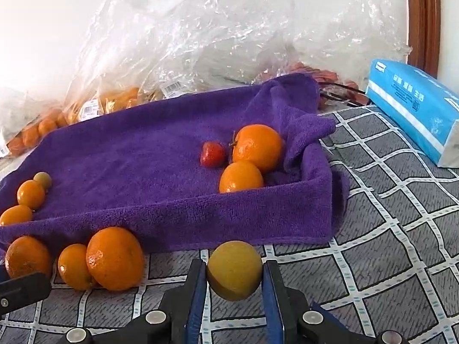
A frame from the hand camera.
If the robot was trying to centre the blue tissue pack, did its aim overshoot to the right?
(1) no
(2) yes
(1)
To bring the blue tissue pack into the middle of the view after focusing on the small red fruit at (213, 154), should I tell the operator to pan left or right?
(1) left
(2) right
(2)
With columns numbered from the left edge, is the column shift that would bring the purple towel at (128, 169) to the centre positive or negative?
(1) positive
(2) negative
(1)
